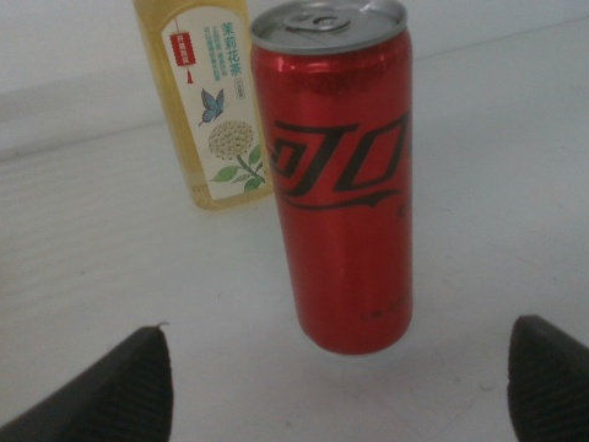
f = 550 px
### What's the spatial distance between the spot at 481,387 and the can at pixel 344,173? (in centimetres)
Not visible? Then just say missing.
11.5

### Range to the spot at 579,118? (in centimetres)
41.4

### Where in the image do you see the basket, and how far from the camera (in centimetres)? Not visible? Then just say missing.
missing

